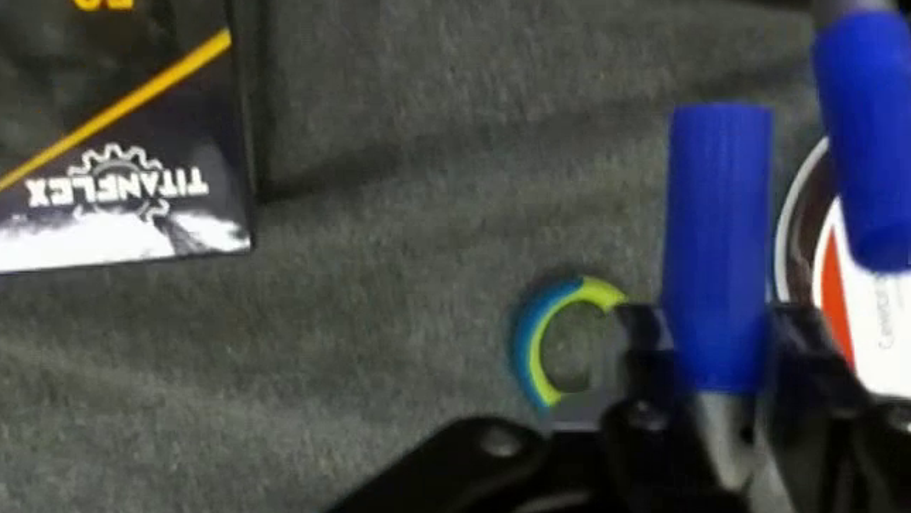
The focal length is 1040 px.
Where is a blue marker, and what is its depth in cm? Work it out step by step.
Location: (867, 67)
Edges: (813, 19), (896, 1)
Size in the image = sqrt((896 - 813)^2 + (19 - 1)^2) = 85 px
True size: about 1.5 cm
Depth = focal length * true size / size in the image = 1040 * 1.5 / 85 = 18.4 cm
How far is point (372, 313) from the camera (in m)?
0.309
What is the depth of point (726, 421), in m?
0.165
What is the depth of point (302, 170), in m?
0.289
